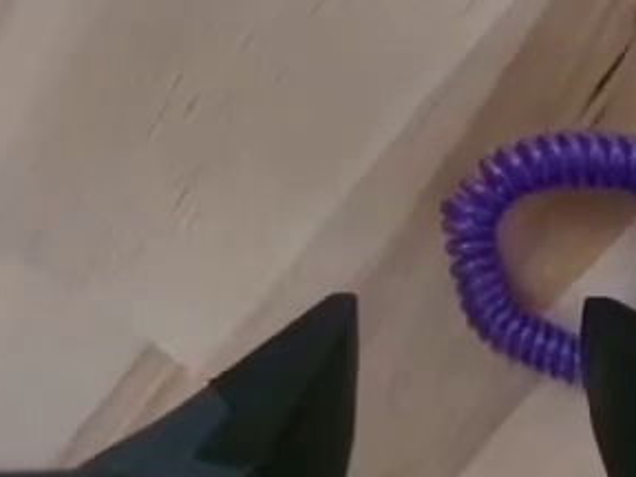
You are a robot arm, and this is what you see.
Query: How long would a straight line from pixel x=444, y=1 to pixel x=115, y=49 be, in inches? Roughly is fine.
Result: approx. 2 inches
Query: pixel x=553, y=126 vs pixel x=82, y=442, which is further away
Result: pixel x=82, y=442
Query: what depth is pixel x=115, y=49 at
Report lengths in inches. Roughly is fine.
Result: approx. 5 inches
